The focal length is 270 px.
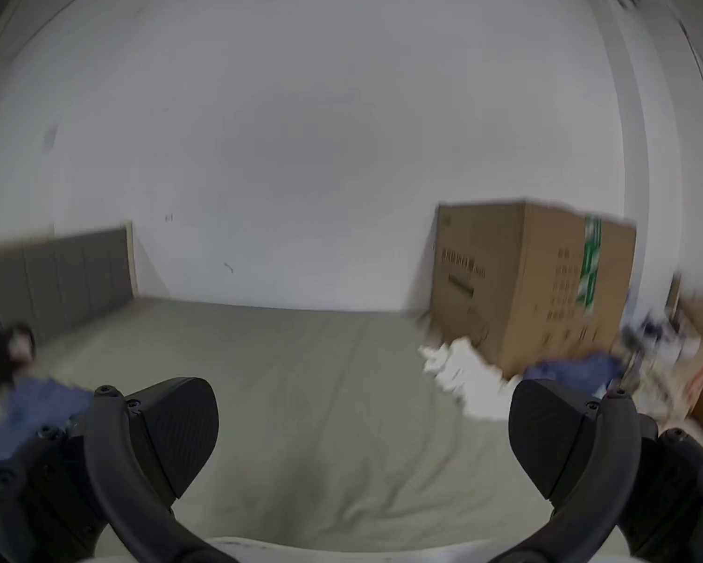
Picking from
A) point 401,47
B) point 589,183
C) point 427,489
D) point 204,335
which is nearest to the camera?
point 427,489

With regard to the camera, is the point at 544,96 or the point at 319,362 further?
the point at 544,96

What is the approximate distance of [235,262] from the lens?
3.708ft

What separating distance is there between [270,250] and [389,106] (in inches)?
32.31

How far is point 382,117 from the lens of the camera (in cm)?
98.9

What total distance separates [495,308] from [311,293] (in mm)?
780

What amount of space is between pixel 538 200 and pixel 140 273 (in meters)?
2.116

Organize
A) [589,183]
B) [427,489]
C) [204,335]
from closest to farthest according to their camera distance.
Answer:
[427,489]
[204,335]
[589,183]

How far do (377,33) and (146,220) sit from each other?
4.772ft

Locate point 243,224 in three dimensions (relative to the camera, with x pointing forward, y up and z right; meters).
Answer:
(1.090, 0.243, -0.475)

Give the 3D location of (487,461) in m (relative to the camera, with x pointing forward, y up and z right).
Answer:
(0.378, -0.338, 0.243)

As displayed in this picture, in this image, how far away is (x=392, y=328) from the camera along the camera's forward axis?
0.993 meters

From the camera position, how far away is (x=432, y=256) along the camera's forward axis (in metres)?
1.153

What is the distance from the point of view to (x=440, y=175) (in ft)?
3.476

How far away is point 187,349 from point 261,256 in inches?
21.01

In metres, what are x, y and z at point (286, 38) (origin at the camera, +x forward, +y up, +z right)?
(0.867, 1.127, -0.323)

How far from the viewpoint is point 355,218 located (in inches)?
43.30

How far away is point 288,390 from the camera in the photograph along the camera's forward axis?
0.603 metres

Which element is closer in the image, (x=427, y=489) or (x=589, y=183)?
(x=427, y=489)

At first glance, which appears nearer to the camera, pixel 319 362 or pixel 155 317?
pixel 319 362

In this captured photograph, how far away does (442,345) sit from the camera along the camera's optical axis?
2.648ft

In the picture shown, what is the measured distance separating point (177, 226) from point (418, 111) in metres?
1.233

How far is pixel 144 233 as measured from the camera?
107.7 centimetres
